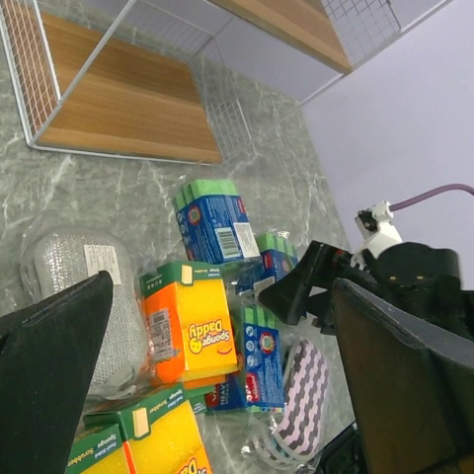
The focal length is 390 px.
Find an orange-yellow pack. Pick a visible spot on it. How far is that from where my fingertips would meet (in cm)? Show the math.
Where the fingertips would meet: pixel (220, 285), depth ≈ 14.9 cm
Orange-yellow pack: pixel (183, 295), depth ≈ 40.6 cm
Forward = object depth - fingertip depth = 40.6 - 14.9 = 25.7 cm
Right of the fingertips ≈ -4.9 cm
Down from the fingertips ≈ 4.1 cm
Total distance = √(forward² + right² + down²) = √(25.7² + (-4.9)² + 4.1²) = 26.5 cm
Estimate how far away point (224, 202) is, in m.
0.513
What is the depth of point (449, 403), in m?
0.068
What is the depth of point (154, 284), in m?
0.422
